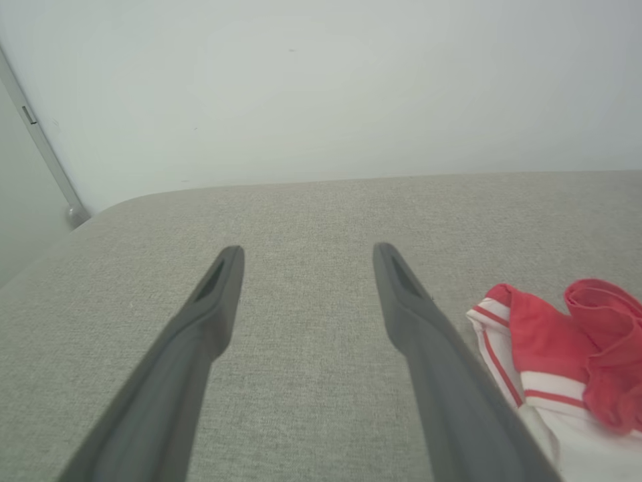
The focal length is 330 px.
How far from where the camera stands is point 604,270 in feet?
0.833

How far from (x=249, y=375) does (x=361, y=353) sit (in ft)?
0.246

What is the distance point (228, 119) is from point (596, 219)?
1.924 ft

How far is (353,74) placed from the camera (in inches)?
21.80

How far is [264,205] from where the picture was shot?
416mm

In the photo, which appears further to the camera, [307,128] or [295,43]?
[307,128]

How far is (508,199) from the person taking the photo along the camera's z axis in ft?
1.194

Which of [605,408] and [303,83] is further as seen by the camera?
[303,83]

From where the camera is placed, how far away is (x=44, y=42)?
0.570 metres

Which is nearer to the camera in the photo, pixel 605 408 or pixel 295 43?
pixel 605 408

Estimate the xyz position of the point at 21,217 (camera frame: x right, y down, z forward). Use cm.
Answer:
(-59.9, -4.7, 63.8)

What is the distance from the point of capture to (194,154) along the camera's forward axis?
0.673m

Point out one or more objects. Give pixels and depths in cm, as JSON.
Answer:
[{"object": "garment", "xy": [632, 362], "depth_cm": 14.6}]

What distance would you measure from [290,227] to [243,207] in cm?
9.0

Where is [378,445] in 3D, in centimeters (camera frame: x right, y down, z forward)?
(3.1, 11.0, 17.7)

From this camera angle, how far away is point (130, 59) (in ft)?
1.890

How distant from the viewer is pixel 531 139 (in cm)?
58.1

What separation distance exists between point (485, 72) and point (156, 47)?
0.569 m
